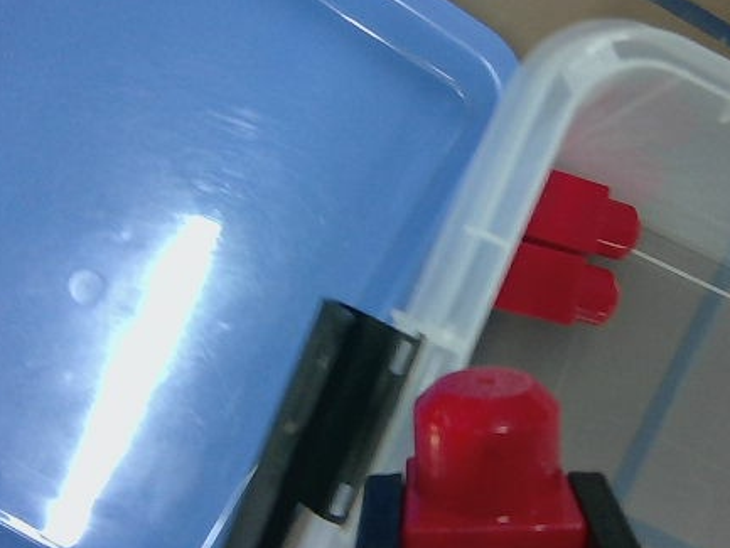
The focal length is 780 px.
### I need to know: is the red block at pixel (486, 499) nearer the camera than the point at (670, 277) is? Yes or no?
yes

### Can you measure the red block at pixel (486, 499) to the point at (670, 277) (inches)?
around 10.5 in

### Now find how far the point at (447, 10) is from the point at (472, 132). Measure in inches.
around 2.3 in

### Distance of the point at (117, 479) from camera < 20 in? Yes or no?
yes

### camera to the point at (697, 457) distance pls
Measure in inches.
around 15.0 in

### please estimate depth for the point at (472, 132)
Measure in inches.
around 14.4 in

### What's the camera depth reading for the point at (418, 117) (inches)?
around 14.5 in

